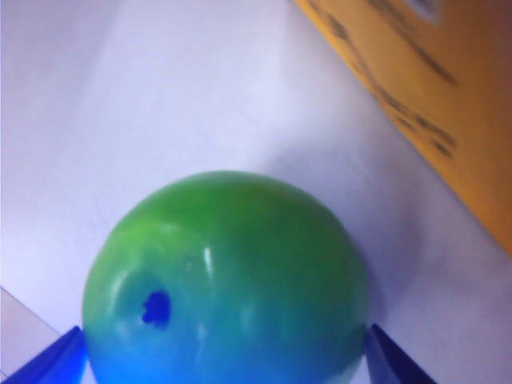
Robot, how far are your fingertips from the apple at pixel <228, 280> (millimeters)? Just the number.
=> 25
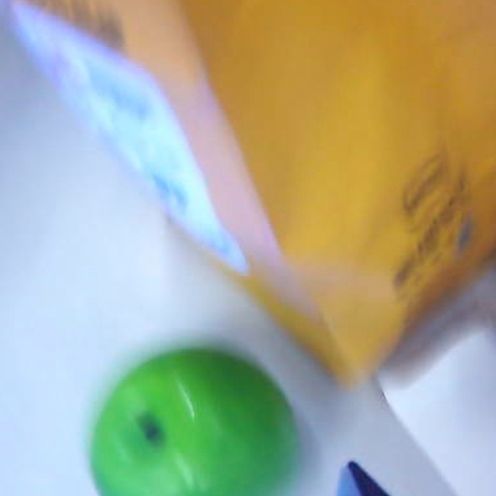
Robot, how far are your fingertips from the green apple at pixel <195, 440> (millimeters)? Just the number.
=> 119
